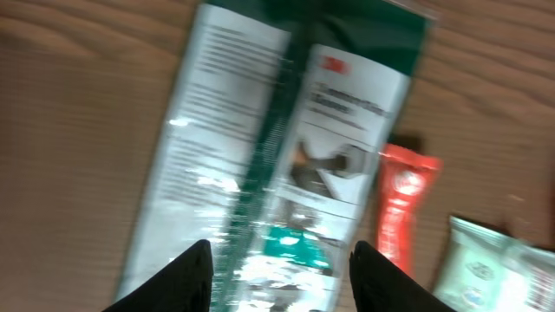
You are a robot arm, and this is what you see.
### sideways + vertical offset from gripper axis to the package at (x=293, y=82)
Right 0.9 centimeters, then up 3.6 centimeters.

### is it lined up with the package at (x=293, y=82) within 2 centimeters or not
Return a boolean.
False

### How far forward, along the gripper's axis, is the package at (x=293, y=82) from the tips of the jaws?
Approx. 11.0 centimeters.

